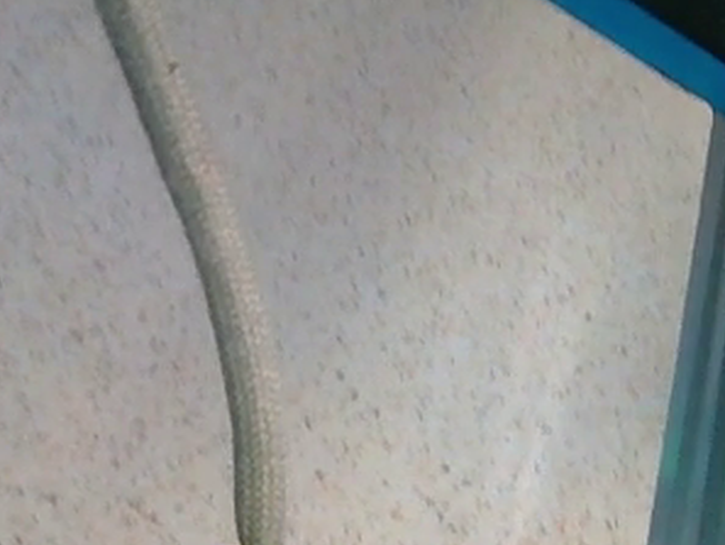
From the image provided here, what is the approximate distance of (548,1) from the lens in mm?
636

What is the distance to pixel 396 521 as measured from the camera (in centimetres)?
37.6

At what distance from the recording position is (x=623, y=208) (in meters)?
0.550

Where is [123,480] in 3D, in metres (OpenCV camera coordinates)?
(-0.086, 0.074, 0.333)

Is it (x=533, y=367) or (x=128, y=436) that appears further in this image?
(x=533, y=367)

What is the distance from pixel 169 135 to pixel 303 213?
34.5cm

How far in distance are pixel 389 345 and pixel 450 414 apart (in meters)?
0.039

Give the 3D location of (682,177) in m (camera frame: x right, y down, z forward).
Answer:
(0.189, -0.057, 0.594)

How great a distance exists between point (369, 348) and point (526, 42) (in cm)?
26.8

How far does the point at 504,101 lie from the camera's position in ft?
1.819

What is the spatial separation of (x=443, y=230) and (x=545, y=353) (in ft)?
0.248

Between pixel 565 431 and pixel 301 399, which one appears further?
pixel 565 431

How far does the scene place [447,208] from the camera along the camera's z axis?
1.592 feet

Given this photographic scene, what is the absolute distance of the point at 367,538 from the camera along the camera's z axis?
1.201ft

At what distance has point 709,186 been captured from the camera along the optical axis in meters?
0.601

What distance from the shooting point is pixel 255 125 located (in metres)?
0.456

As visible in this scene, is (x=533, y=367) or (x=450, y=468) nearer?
(x=450, y=468)

